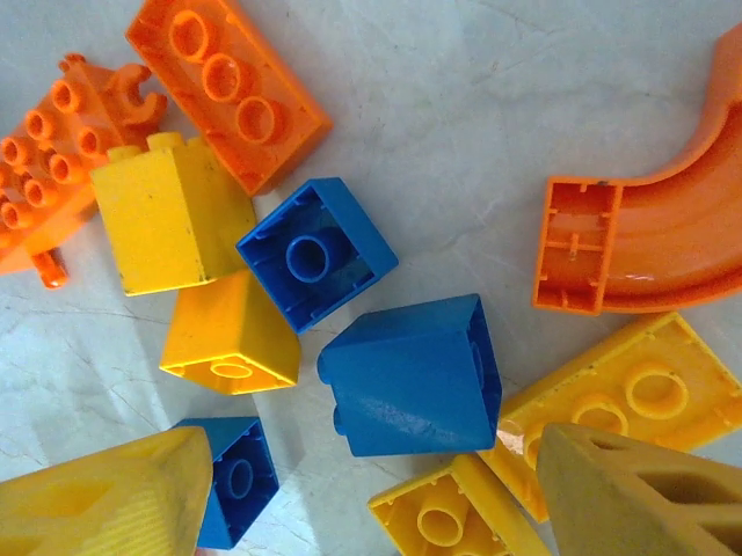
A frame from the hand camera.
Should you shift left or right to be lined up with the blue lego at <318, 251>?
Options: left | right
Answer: left
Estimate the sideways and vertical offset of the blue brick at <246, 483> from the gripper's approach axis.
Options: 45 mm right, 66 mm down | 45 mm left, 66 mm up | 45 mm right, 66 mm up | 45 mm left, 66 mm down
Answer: 45 mm left, 66 mm down
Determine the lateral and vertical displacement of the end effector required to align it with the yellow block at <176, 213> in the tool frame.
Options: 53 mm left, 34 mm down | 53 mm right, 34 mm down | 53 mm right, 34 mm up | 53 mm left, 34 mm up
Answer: 53 mm left, 34 mm up
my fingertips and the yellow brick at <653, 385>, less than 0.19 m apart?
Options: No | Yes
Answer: Yes
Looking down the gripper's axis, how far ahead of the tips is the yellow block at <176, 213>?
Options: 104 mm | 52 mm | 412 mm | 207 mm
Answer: 52 mm
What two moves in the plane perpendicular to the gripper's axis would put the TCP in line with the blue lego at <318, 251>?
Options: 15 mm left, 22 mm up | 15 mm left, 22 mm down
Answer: 15 mm left, 22 mm up
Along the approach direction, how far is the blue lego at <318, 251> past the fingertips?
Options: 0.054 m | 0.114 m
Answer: 0.054 m
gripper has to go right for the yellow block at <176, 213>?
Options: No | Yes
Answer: No
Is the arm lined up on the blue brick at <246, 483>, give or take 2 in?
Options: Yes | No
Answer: No
